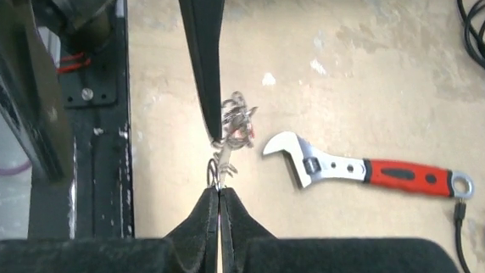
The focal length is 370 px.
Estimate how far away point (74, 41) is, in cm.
43.9
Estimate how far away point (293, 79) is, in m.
0.486
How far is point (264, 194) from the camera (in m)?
0.431
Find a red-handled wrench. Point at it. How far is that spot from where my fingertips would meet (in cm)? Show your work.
Where the fingertips would meet: pixel (220, 180), depth ≈ 14.8 cm
Red-handled wrench: pixel (367, 171), depth ≈ 43.2 cm
Forward = object depth - fingertip depth = 43.2 - 14.8 = 28.4 cm
Right of the fingertips ≈ 17.0 cm
Down from the fingertips ≈ 4.0 cm
Total distance = sqrt(forward^2 + right^2 + down^2) = sqrt(28.4^2 + 17.0^2 + 4.0^2) = 33.3 cm
